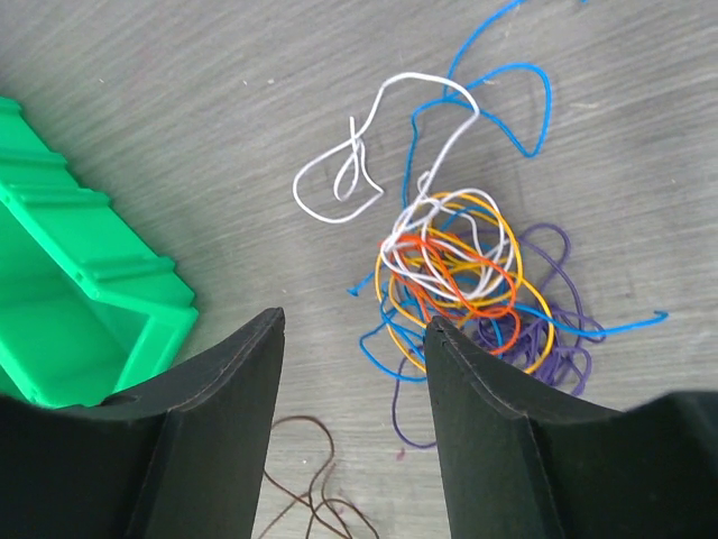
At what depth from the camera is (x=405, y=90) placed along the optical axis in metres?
0.249

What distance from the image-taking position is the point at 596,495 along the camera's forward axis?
0.047 m

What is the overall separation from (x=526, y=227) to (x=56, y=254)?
0.294 m

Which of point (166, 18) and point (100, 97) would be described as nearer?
point (166, 18)

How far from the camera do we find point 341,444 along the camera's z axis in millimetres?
303

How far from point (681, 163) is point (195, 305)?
1.062ft

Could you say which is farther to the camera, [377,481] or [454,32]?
[377,481]

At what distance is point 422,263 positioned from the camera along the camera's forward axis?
242mm

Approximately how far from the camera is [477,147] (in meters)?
0.237

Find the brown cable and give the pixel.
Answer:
[310,492]

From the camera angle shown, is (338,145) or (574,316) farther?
(338,145)

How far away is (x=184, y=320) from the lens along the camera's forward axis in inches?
12.16

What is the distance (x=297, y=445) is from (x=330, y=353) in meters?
0.080

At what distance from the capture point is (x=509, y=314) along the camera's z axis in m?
0.233

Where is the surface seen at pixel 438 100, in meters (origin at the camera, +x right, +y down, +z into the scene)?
(0.043, -0.093, 0.242)

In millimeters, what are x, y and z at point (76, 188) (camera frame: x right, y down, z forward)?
(-230, -66, 353)

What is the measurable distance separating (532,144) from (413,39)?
0.291 ft

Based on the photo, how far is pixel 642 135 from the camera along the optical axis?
20.3 centimetres
